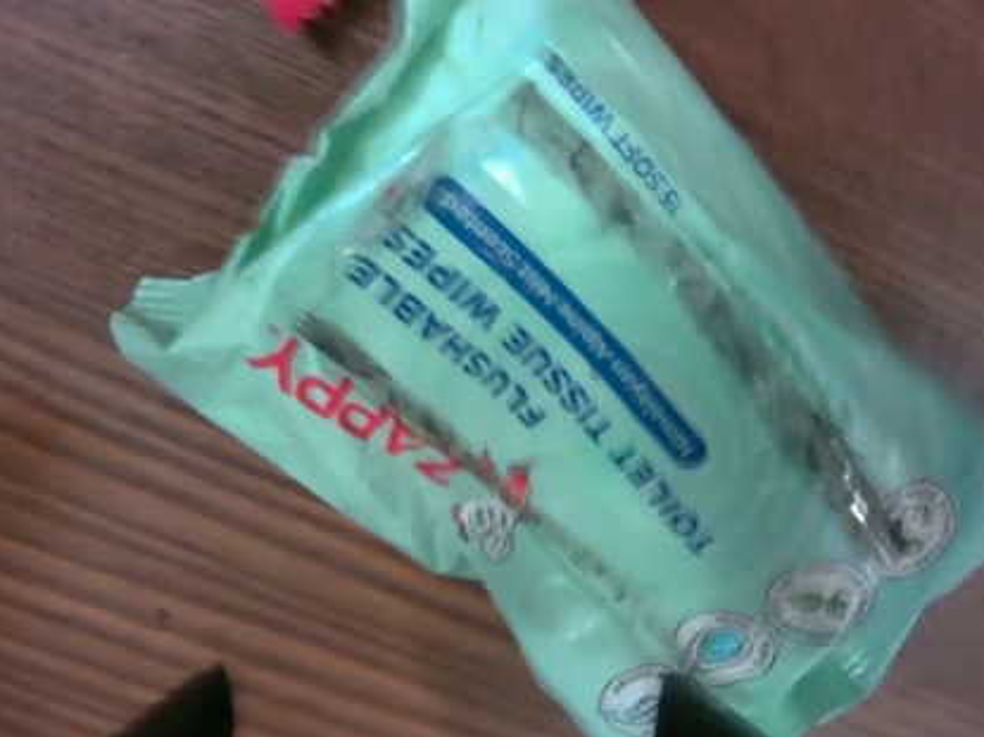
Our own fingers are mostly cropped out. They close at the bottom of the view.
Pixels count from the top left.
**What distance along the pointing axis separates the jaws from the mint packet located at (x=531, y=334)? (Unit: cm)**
2.1 cm more.

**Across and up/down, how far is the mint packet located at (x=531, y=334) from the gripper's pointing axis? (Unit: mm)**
Shift 11 mm to the right and 41 mm up.

